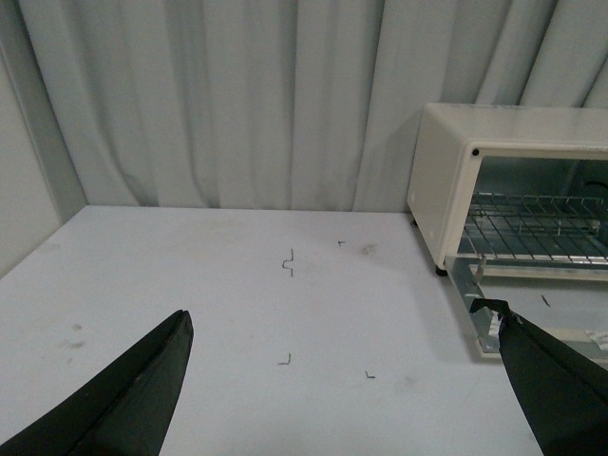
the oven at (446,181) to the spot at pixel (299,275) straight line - 9 inches.
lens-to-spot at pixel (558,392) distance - 3 inches.
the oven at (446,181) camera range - 19 inches.
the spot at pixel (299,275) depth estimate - 21 inches.
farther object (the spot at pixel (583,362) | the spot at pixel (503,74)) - The spot at pixel (503,74).
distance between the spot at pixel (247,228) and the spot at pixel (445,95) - 15 inches.
